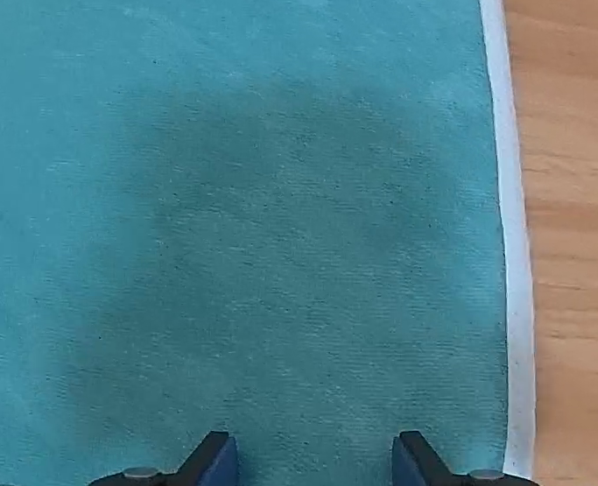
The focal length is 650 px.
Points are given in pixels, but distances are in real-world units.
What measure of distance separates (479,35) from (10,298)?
160mm

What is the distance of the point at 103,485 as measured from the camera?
0.296 feet

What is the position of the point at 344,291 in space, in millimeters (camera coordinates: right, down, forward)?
(12, 12, 165)

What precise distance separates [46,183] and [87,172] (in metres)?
0.012

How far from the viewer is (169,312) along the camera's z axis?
16.1 cm

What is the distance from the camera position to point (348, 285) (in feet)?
0.544

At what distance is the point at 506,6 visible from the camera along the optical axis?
0.204m

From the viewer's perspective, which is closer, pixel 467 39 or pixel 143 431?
pixel 143 431

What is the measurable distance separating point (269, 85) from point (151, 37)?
40mm

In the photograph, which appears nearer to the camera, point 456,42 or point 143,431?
point 143,431

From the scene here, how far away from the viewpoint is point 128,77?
0.182 meters

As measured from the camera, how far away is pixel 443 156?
180 mm

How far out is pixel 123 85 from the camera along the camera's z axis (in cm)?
18.1

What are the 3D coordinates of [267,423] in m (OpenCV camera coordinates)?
(-0.008, 0.043, 0.153)

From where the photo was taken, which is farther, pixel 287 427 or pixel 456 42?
pixel 456 42

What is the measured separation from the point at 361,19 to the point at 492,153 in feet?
0.193

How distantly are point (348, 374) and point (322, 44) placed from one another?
9.9 centimetres

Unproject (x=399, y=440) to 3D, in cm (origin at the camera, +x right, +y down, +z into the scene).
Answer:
(1.9, 3.8, 12.1)

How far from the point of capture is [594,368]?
0.542 feet

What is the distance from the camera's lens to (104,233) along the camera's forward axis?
0.538ft

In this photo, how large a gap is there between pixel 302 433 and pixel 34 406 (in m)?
0.069
